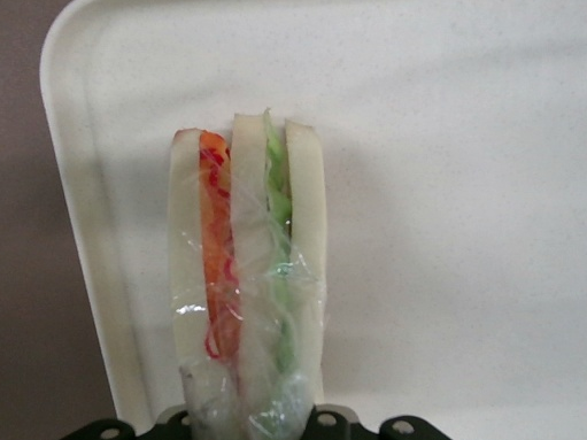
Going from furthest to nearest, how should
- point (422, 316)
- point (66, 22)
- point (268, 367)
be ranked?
point (422, 316), point (66, 22), point (268, 367)

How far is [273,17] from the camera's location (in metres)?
0.163

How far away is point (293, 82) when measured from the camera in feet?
0.551

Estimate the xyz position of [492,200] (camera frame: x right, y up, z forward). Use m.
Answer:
(0.078, 0.008, 0.174)

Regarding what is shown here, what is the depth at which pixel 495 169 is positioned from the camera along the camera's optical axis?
171mm

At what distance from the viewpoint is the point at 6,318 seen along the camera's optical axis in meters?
0.212

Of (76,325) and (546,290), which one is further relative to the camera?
(76,325)

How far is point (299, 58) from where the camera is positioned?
16.6 centimetres

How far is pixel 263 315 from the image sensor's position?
0.379 ft

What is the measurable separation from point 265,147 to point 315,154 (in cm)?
1.7

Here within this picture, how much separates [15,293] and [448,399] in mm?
208

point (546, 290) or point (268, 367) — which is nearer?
point (268, 367)

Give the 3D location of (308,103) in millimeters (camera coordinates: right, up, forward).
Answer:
(6, 43, 170)

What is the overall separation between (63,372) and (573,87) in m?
0.254

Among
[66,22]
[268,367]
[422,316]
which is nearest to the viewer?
[268,367]

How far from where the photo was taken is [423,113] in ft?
0.549

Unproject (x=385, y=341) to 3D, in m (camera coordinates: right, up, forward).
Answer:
(0.041, -0.054, 0.194)

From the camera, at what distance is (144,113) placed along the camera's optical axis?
17.5cm

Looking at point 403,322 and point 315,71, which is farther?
point 403,322

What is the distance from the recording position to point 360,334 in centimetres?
19.4

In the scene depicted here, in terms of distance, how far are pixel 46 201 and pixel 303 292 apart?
13.4 centimetres

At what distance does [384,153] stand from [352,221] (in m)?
0.029

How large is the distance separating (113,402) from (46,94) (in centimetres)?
14.8
